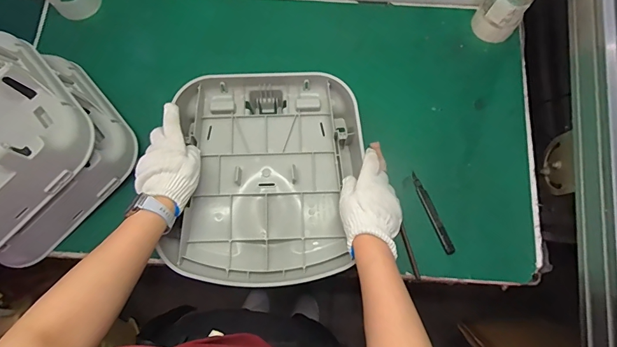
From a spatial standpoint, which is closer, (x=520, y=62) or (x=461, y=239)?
(x=461, y=239)

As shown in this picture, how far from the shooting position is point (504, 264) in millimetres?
659

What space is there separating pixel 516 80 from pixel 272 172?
1.625 feet

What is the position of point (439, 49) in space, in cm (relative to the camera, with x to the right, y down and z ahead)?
(25.8, -24.4, 77.2)

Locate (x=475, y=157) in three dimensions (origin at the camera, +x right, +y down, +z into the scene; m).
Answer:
(0.306, -0.028, 0.711)

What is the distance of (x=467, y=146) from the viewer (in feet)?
2.37

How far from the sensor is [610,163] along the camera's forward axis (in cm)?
59.4

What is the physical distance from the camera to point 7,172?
493 millimetres

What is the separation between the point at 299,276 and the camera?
0.56 metres

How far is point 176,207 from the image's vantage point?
527 millimetres

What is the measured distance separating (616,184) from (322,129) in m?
0.45

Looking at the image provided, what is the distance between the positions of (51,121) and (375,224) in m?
0.48

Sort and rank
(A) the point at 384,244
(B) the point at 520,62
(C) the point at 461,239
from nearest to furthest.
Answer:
(A) the point at 384,244
(C) the point at 461,239
(B) the point at 520,62

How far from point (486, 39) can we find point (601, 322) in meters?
0.52

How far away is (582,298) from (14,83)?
88.8 cm

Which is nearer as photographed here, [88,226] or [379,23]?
[88,226]

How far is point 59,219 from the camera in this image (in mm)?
613

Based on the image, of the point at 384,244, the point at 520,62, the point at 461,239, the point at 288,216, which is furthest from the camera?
the point at 520,62

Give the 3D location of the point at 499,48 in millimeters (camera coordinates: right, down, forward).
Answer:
(371, -242, 761)

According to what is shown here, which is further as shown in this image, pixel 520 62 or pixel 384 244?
pixel 520 62

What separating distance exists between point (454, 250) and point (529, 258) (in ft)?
0.42

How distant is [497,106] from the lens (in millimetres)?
728

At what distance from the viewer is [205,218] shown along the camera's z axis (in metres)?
0.61
